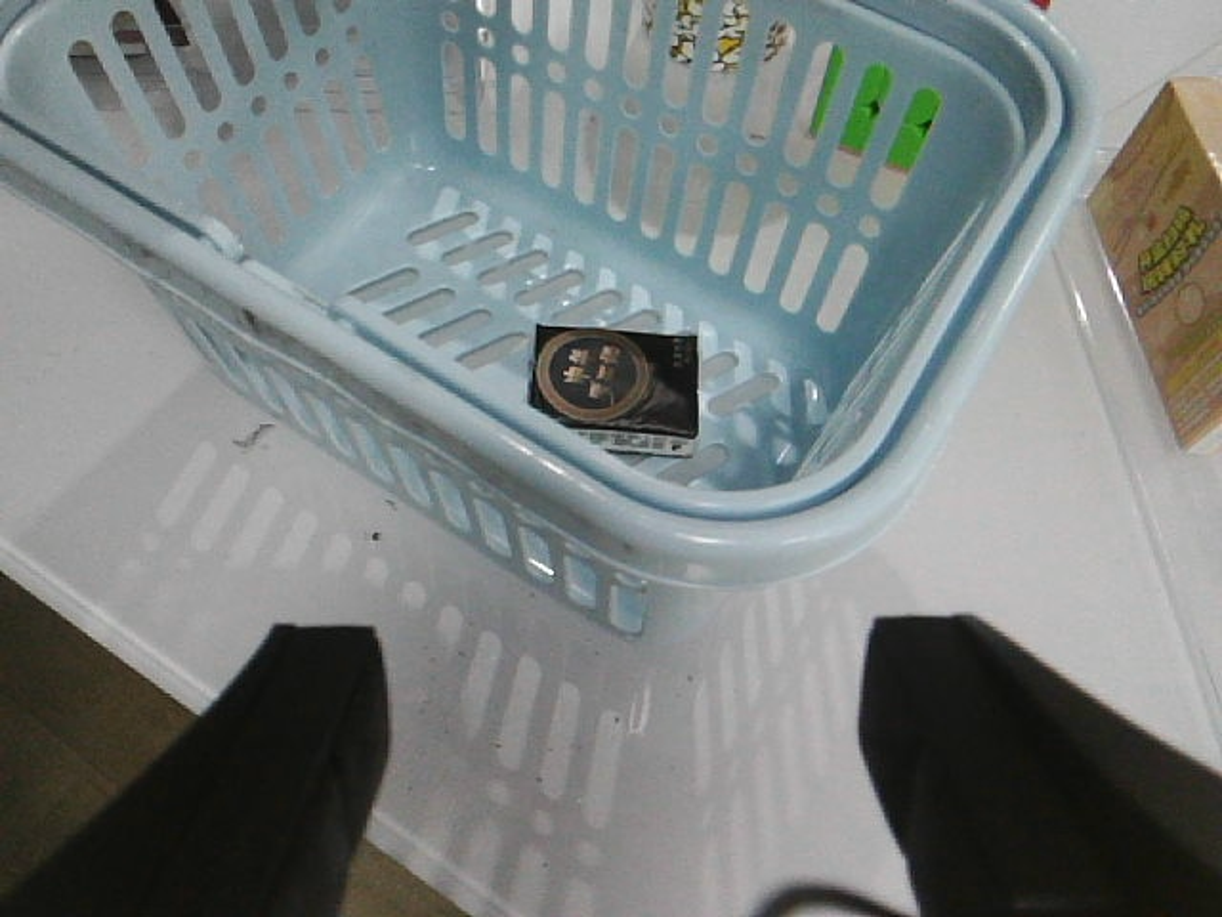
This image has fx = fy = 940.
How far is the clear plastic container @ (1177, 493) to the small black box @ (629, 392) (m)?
Roughly 0.255 meters
